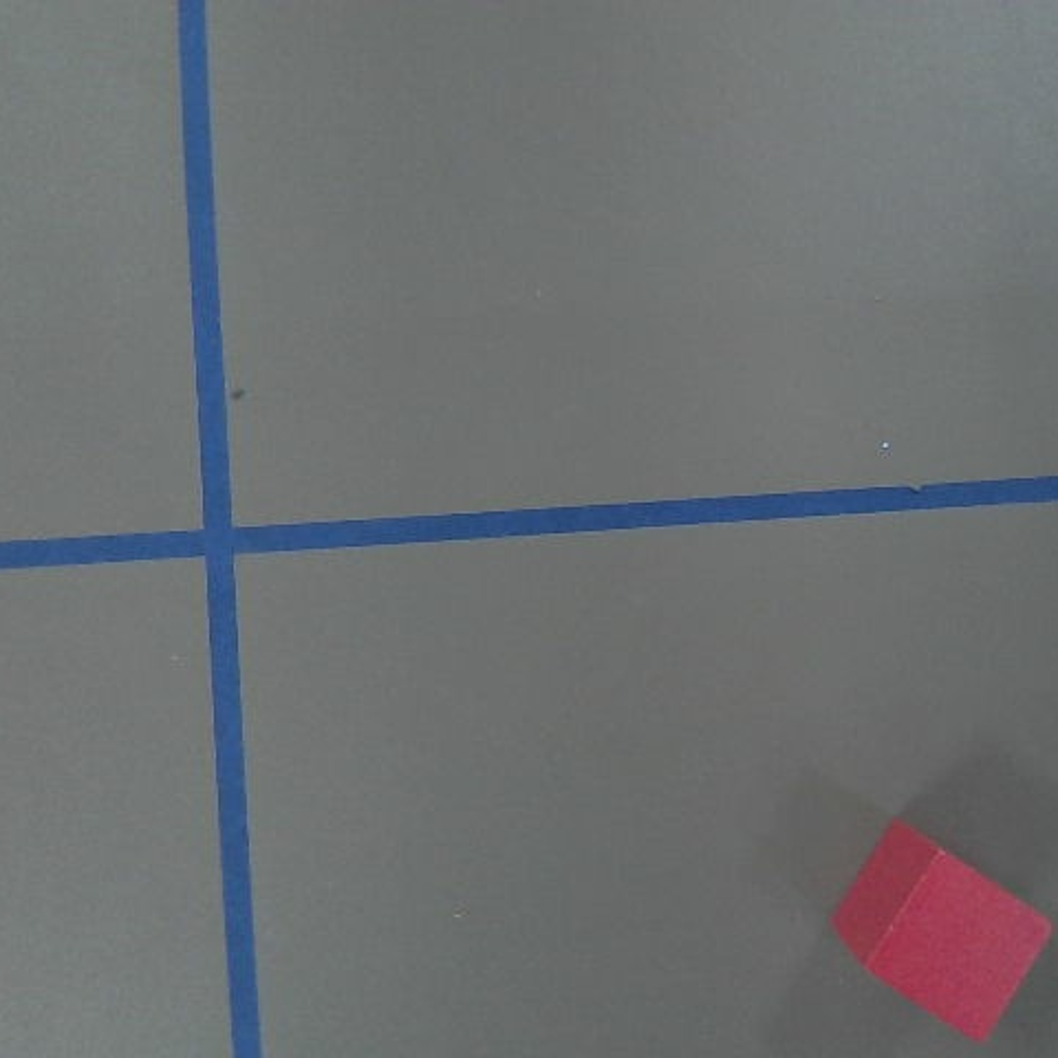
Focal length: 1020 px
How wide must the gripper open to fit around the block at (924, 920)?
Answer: roughly 6.7 centimeters
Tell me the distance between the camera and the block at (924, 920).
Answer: roughly 35.7 centimeters
